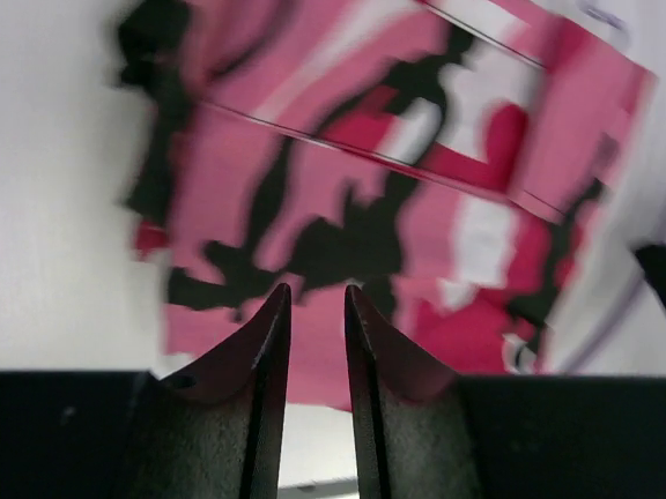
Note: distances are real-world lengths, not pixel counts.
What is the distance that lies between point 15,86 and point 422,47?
20.6cm

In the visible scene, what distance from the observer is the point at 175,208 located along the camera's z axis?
21.5cm

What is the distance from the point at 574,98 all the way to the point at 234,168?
0.20 metres

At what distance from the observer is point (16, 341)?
0.816 feet

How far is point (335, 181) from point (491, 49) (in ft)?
0.38

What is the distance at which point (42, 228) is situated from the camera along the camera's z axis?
238mm

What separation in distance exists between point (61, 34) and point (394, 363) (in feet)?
0.77

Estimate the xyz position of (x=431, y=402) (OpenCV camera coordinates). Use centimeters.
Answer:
(0.9, 1.4, 4.2)

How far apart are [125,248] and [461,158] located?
19.6 centimetres

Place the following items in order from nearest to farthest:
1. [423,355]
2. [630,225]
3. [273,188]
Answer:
[423,355], [273,188], [630,225]

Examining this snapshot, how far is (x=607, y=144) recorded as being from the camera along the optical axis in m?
0.28

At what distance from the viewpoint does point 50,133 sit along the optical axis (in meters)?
0.23

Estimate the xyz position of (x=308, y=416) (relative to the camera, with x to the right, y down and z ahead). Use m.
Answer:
(-0.017, 0.114, 0.311)

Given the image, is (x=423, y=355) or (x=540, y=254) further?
(x=540, y=254)

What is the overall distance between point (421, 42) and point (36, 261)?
0.24 m

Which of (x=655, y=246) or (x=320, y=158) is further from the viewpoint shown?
(x=655, y=246)

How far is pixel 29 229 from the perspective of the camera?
237mm

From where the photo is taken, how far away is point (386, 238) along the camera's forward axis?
0.25 meters

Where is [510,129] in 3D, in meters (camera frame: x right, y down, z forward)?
(0.102, -0.069, 0.261)

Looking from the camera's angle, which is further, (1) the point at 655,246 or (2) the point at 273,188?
(1) the point at 655,246

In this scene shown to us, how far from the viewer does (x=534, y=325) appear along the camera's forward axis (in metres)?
0.30

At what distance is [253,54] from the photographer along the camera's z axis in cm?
20.9

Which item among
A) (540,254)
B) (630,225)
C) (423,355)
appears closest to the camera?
(423,355)
